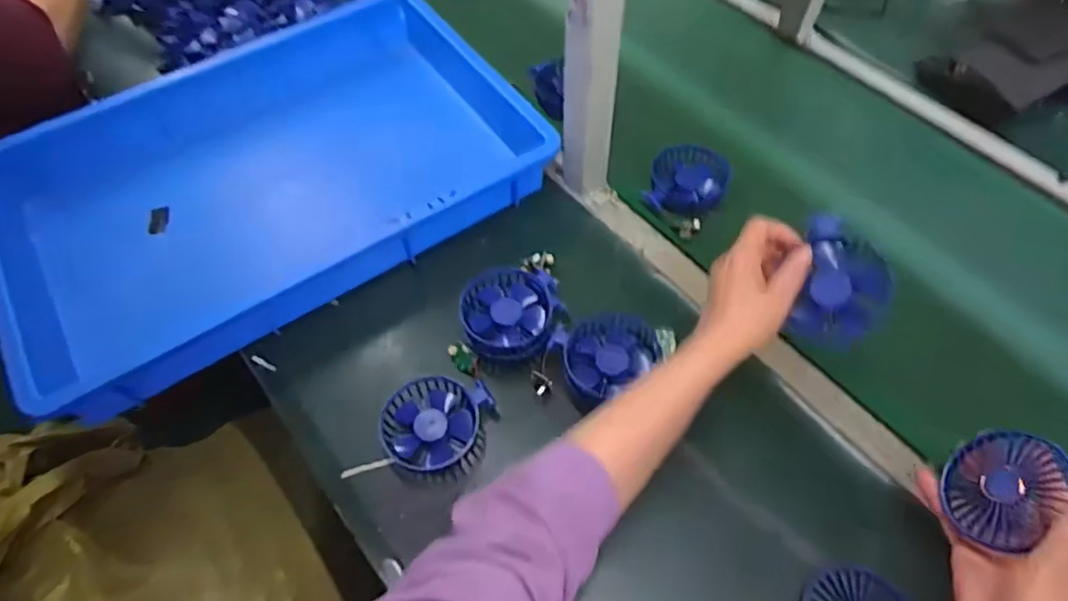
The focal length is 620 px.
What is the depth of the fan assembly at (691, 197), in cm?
73.6
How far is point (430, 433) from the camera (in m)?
0.577
